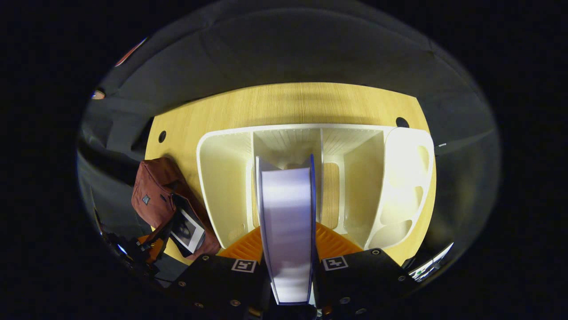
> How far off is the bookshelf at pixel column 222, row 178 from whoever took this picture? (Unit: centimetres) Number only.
23.8
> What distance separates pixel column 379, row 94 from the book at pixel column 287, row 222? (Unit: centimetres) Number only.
46.0
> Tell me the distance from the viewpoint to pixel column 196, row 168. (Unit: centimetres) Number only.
37.5
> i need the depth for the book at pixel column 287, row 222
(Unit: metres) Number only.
0.086
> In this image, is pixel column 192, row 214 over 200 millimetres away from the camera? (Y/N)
Y
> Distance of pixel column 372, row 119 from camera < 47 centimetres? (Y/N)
Y
